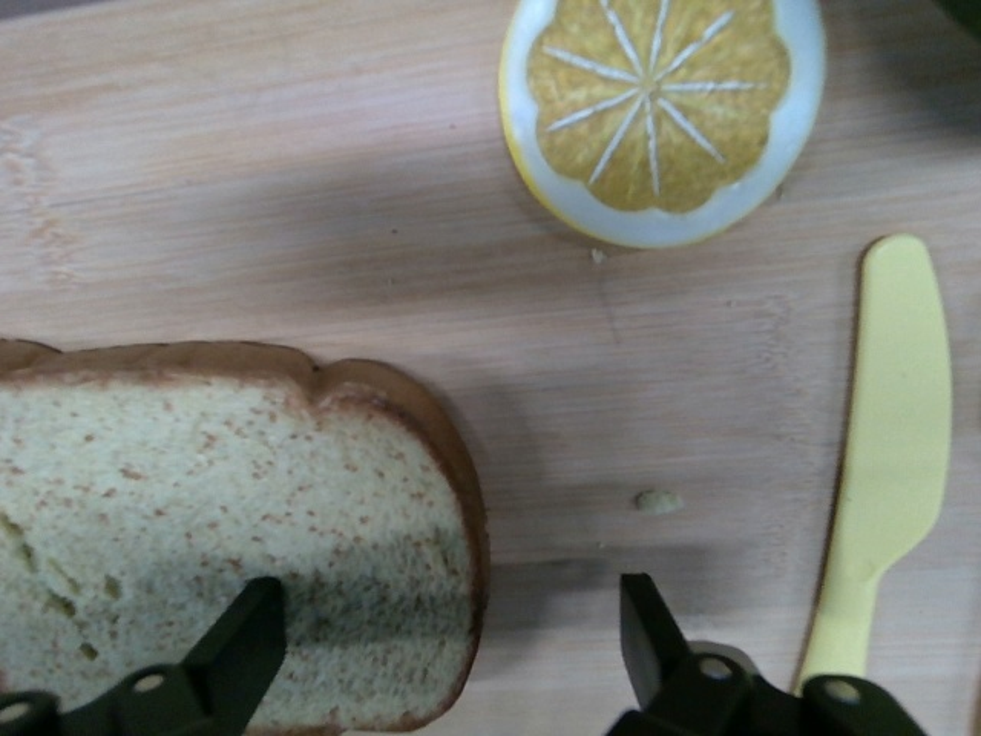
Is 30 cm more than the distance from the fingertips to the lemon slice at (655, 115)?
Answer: yes
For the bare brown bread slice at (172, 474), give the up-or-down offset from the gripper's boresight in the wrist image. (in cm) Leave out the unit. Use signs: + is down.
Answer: -3.9
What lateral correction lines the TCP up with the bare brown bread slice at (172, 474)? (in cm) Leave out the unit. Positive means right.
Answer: -6.3
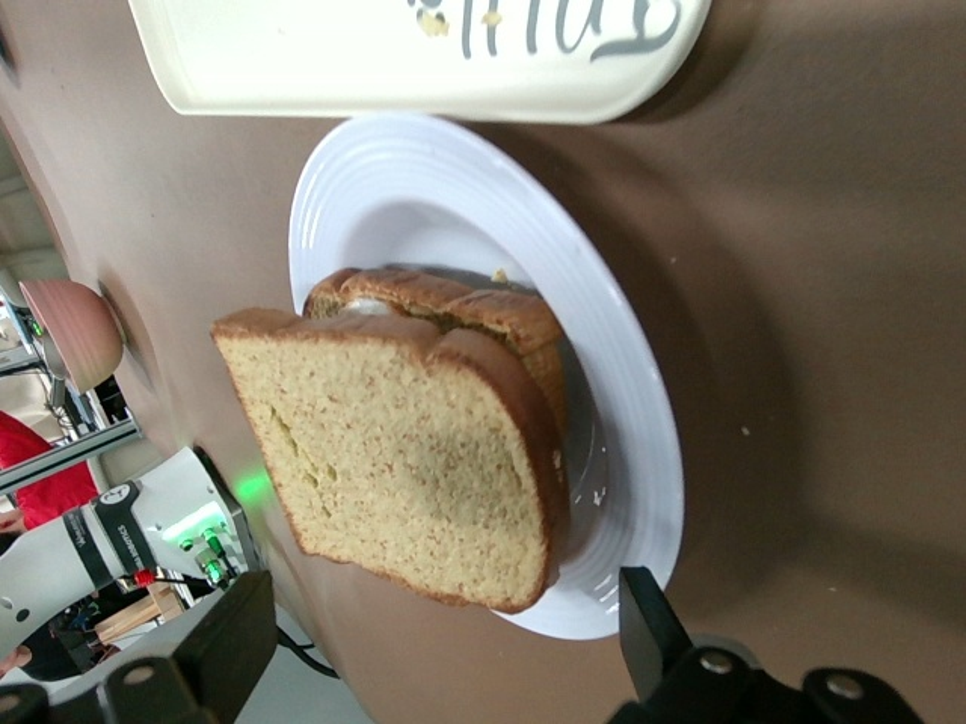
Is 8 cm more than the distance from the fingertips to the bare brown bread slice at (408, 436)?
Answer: yes
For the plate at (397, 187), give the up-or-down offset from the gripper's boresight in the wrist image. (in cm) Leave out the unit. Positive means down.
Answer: -11.7
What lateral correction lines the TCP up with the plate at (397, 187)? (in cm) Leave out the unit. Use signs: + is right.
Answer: -2.1
